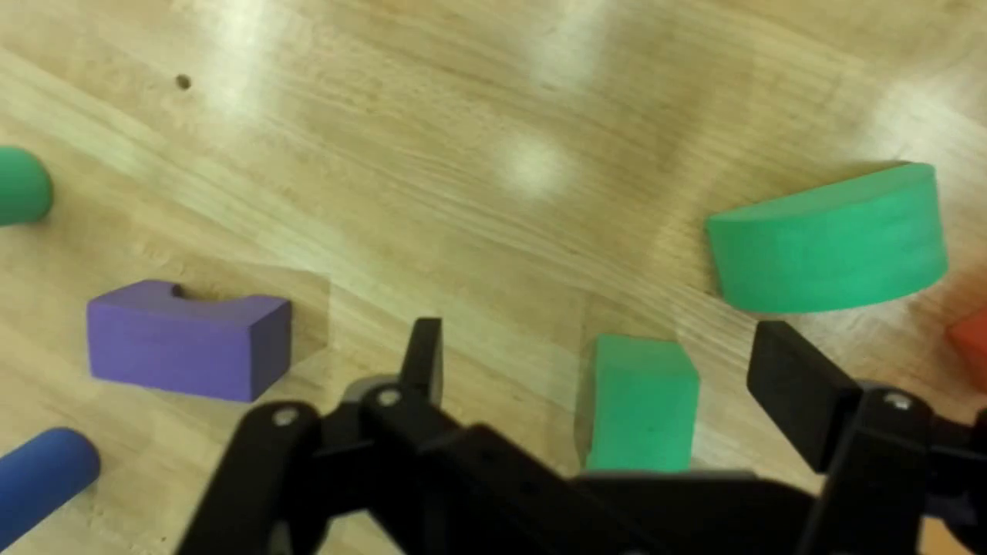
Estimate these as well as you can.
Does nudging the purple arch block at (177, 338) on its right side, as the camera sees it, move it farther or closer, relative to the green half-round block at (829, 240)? farther
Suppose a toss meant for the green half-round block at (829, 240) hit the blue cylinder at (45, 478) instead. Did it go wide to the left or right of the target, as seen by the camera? left
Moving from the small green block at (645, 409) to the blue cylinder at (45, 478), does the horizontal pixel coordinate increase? no
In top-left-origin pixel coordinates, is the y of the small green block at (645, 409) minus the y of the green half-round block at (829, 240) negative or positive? positive
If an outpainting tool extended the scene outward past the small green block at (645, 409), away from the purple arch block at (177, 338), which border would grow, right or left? right
